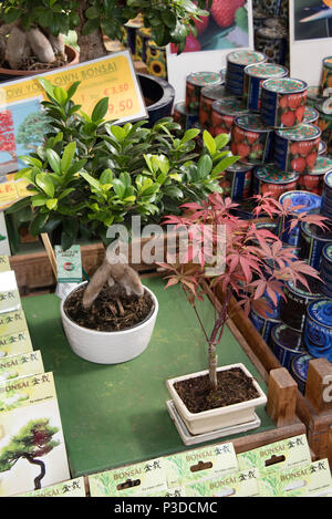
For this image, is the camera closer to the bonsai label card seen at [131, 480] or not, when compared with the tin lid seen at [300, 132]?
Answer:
yes
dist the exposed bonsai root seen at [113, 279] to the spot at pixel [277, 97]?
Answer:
It comes to 46.9 cm.
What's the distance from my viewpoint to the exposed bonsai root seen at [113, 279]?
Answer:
It's roughly 146.9 cm from the lens.
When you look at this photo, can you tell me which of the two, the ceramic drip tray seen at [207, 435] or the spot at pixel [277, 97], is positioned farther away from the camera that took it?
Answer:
Looks like the spot at pixel [277, 97].
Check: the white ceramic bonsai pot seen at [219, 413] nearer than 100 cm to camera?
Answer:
no
